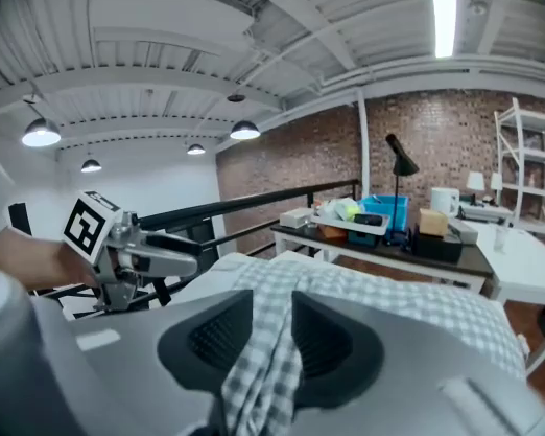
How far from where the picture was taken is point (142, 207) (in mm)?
4463

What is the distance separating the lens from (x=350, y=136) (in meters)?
2.473

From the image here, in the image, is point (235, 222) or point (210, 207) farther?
point (235, 222)

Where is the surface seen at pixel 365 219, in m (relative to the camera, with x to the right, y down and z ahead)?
(0.444, 0.006, 0.685)

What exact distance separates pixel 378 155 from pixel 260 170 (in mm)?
3090

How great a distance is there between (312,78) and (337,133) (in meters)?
1.071

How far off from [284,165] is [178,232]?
4988 millimetres

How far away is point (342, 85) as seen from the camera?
1983 mm

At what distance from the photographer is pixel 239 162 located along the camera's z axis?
5.120 m

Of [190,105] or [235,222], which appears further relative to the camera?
[235,222]

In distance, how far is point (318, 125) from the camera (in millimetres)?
2852

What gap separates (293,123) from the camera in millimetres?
3264

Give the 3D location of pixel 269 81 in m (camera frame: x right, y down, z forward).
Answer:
(-0.050, -2.634, 2.456)

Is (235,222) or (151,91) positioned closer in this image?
(151,91)

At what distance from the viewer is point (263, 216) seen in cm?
477.5

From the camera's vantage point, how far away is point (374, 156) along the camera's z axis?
2266 mm

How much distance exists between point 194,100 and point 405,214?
4178 mm

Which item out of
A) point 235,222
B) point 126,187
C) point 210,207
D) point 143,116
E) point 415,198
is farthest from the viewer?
point 235,222

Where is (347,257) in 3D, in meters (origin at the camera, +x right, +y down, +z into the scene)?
(0.998, 0.533, 1.959)

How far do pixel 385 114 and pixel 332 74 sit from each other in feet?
3.859

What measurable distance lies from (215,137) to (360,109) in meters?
5.712

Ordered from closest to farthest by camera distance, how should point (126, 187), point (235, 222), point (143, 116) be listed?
point (143, 116), point (126, 187), point (235, 222)

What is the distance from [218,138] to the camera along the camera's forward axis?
602.3cm
